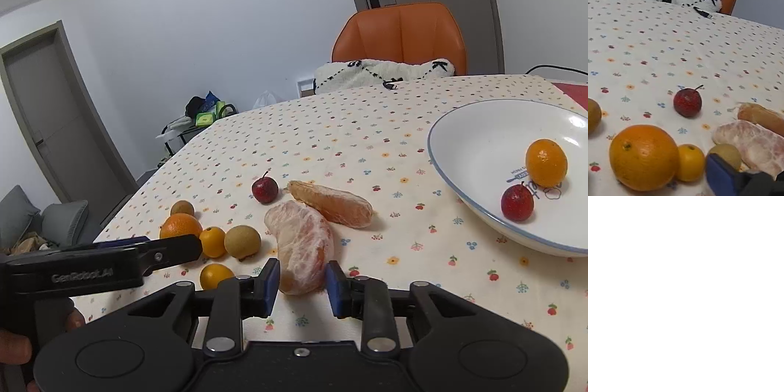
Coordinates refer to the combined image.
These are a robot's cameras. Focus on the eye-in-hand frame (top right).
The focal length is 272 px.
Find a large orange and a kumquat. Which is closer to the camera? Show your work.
Large orange: at (643, 158), depth: about 14.9 cm
Kumquat: at (690, 161), depth: about 17.4 cm
Depths: 14.9 < 17.4
Closer: large orange
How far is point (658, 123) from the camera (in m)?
0.226
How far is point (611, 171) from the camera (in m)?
0.176
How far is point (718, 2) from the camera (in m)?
0.837
